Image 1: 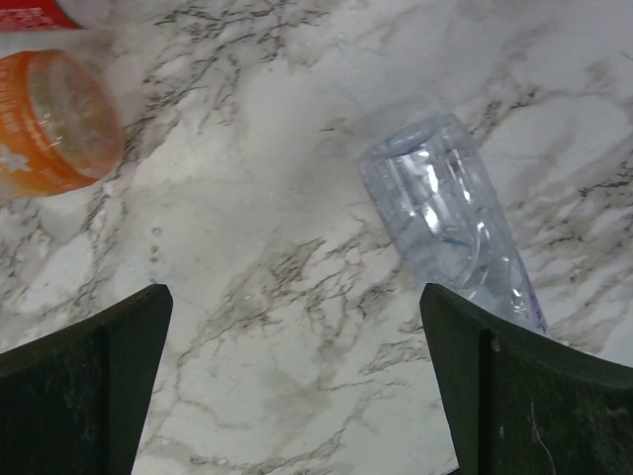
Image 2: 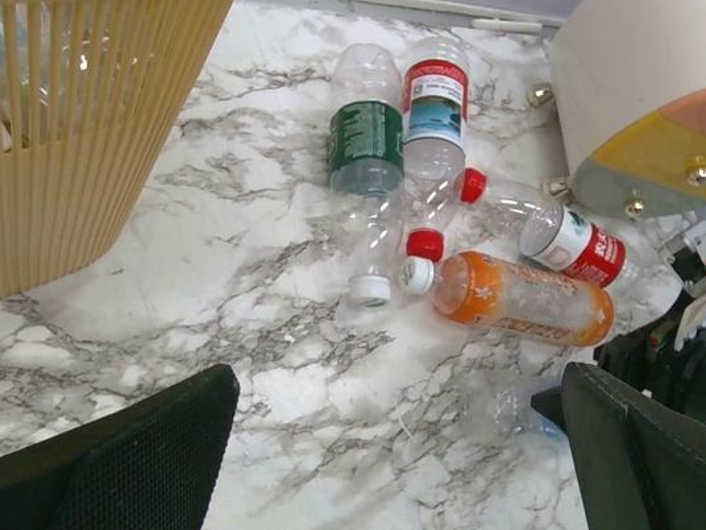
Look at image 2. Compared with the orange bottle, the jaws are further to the left in the image.
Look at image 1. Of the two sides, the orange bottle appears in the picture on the left.
